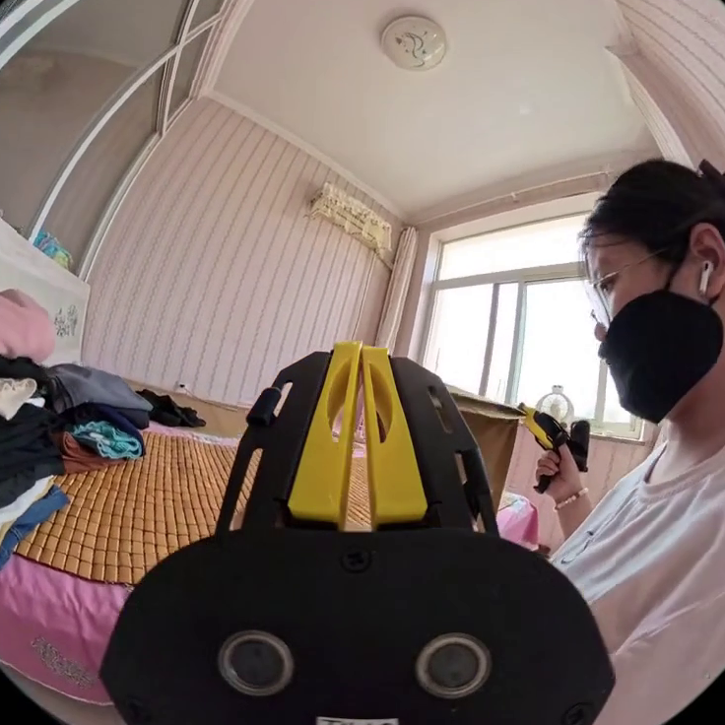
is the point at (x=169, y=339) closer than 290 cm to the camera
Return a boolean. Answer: True
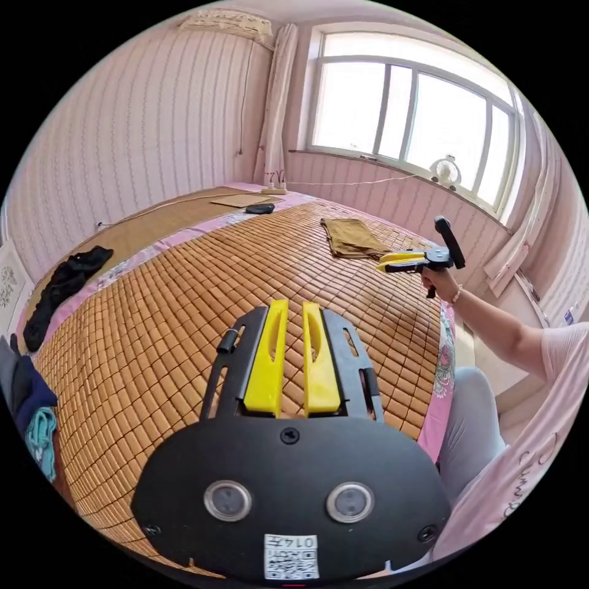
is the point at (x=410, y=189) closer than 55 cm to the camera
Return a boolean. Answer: False
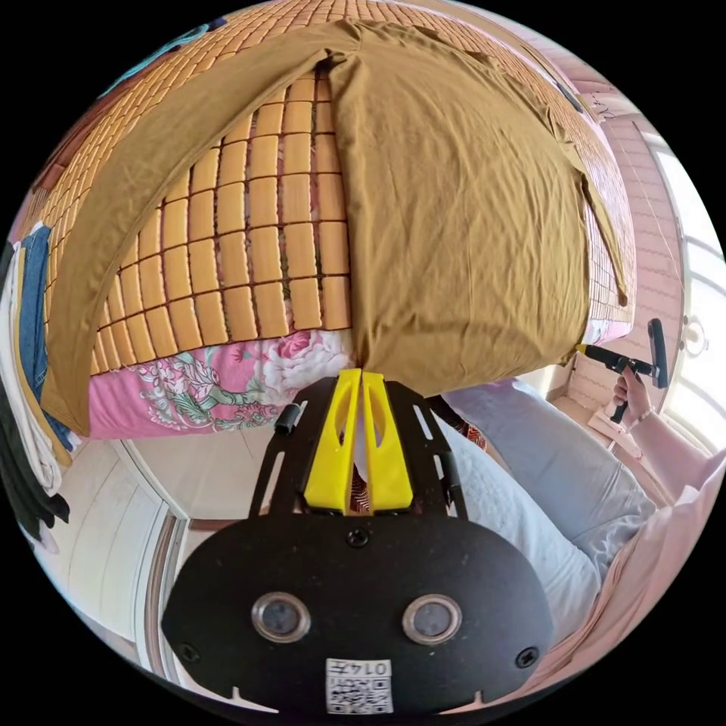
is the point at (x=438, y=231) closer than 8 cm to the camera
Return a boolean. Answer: False
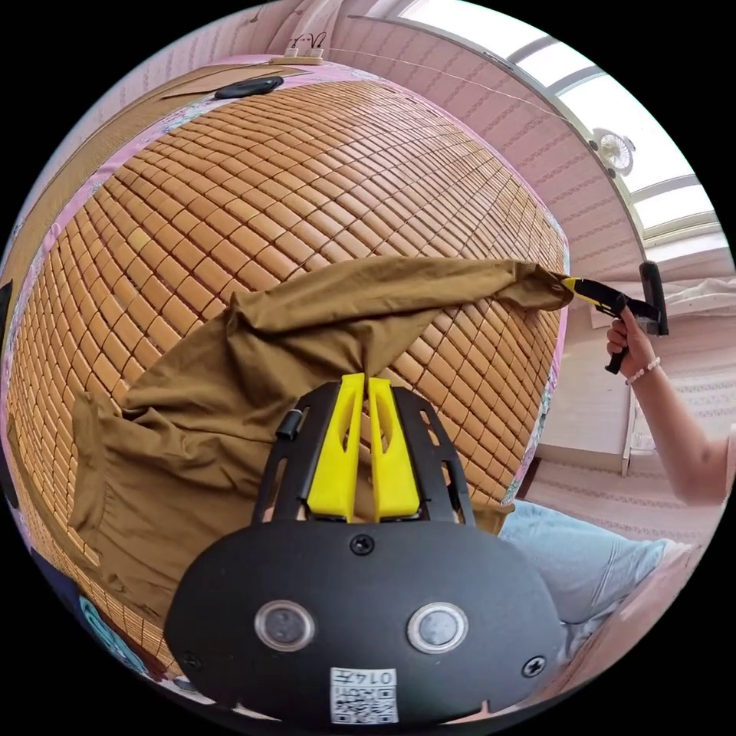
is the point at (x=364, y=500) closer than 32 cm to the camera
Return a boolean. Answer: True
